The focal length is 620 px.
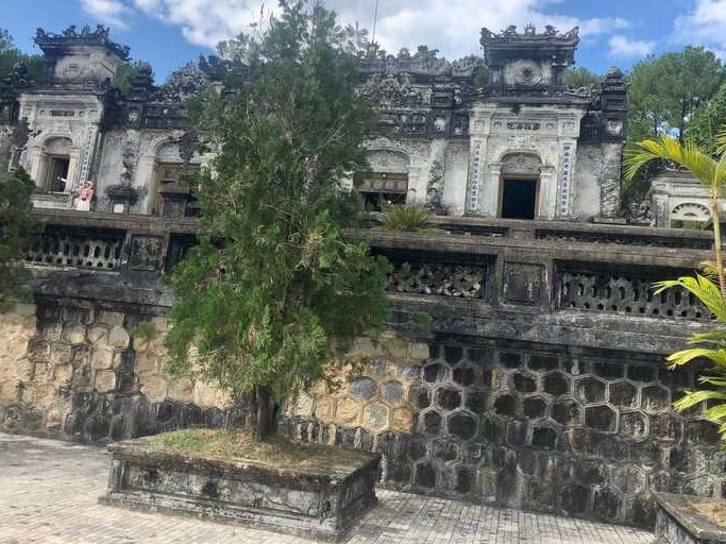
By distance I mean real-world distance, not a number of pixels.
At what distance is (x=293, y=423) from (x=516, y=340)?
2.38 m

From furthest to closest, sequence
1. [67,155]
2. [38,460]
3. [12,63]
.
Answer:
[12,63], [67,155], [38,460]

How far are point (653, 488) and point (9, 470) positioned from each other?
5.63m

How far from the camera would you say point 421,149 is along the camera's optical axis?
18.4 metres

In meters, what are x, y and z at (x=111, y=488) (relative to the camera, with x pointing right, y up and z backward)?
(-1.91, -1.64, -4.74)

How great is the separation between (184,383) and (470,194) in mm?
12593

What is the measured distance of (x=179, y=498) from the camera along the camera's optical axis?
4.62 meters

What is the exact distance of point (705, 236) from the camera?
8585 mm

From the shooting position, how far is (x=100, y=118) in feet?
67.7

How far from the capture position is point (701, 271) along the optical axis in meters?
5.59

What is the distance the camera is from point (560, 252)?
592 cm

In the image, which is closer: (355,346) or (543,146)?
(355,346)

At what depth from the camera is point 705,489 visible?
536 centimetres

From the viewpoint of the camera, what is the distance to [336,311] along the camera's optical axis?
494cm

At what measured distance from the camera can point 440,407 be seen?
19.6 feet

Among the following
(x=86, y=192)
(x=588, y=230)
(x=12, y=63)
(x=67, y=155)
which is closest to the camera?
(x=588, y=230)

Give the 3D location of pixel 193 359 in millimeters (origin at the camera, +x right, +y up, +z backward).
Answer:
(-1781, -925, -6567)

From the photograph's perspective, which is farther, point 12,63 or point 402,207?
point 12,63

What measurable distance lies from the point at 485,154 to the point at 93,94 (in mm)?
12976

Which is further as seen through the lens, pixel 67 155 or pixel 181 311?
pixel 67 155

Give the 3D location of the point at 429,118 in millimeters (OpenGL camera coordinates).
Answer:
(2003, 4587, -18427)

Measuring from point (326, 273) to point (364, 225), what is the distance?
3.47 ft

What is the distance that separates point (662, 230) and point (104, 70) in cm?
1996
